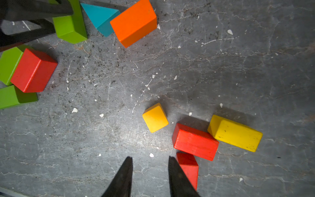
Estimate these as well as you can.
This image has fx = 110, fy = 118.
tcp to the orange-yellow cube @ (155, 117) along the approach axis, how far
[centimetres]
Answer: 7.0cm
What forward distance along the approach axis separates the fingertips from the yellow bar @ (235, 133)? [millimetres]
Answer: 57mm
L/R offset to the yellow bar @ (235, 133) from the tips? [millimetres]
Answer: 115mm to the right
